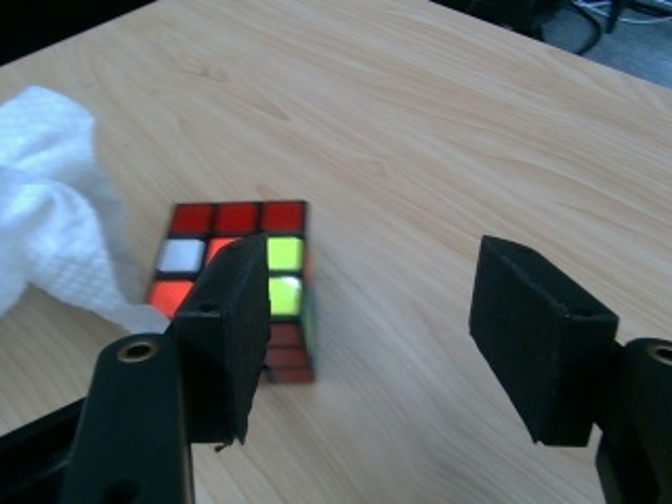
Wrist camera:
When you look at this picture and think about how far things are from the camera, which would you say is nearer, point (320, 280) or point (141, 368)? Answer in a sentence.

Of point (141, 368) and point (320, 280), the one nearer the lens is point (141, 368).

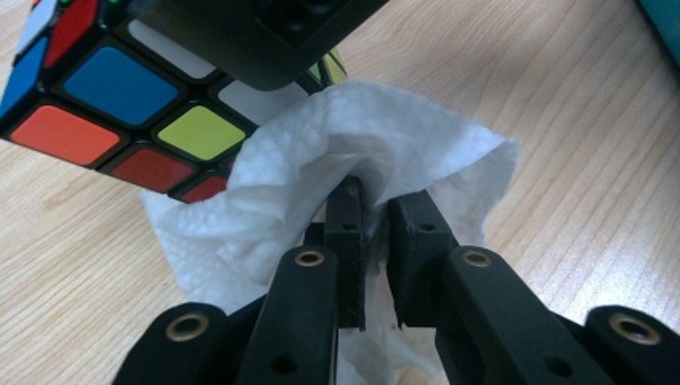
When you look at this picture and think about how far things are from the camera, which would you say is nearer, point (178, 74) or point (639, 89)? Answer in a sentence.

Of point (639, 89) and point (178, 74), the one nearer the lens is point (178, 74).

